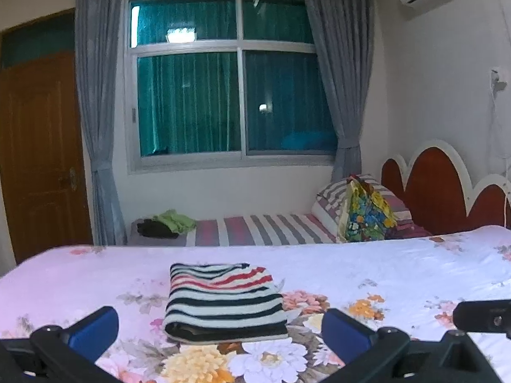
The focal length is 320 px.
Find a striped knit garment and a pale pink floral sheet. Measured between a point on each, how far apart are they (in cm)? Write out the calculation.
Striped knit garment: pixel (217, 302), depth ≈ 64.0 cm
Pale pink floral sheet: pixel (406, 284), depth ≈ 68.2 cm
Gap across the image ≈ 46.5 cm
Depth gap = 68.2 − 64.0 = 4.2 cm
Straight-line distance = √(gap across the image² + depth gap²) = √(46.5² + 4.2²) = 46.7 cm
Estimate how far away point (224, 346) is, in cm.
52.3
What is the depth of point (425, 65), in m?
1.566
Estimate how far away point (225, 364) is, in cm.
48.1
